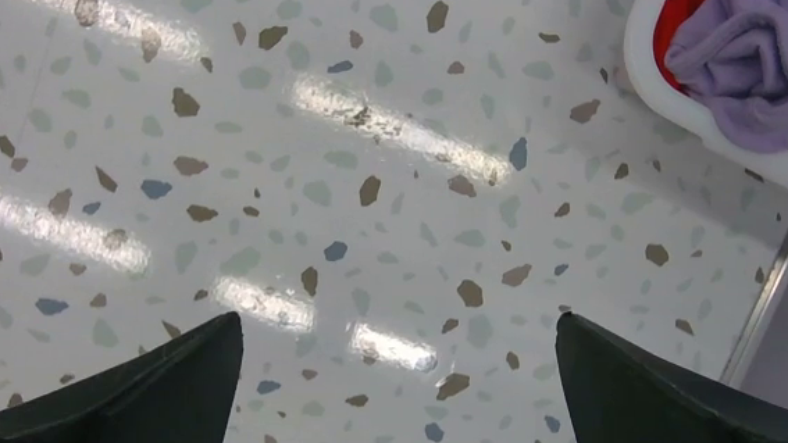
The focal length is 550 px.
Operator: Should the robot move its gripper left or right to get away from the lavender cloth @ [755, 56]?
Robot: Left.
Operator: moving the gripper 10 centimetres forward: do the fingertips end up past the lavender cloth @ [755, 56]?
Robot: Nope.
